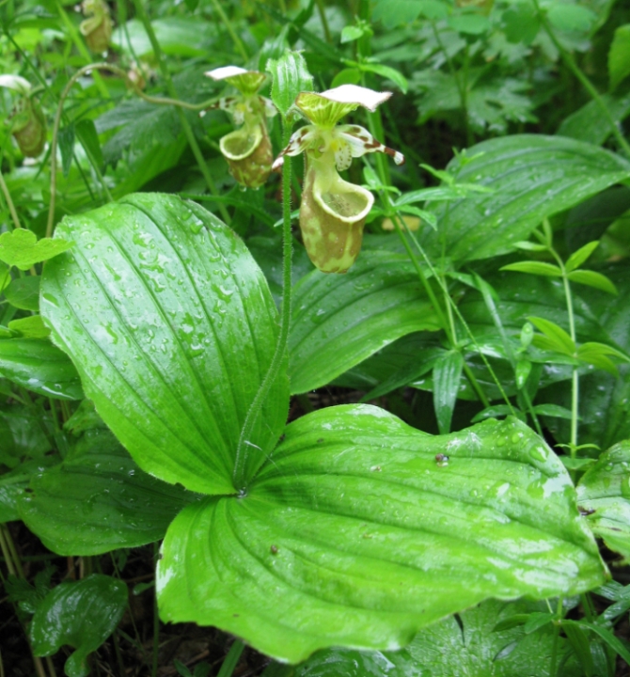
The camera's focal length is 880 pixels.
What's the grasp width for the plant stem at (284,324) in meters? Number only. -> 0.002
Please work out how wide the lady's slipper orchid at (322,177) is. (in meters) Number only. -> 0.042
distance camera the spotted petal at (359,145)
(in meters) Number only. -> 0.292
Measure the lady's slipper orchid at (322,177) for me, longest side. (in meters) Number only. -> 0.061
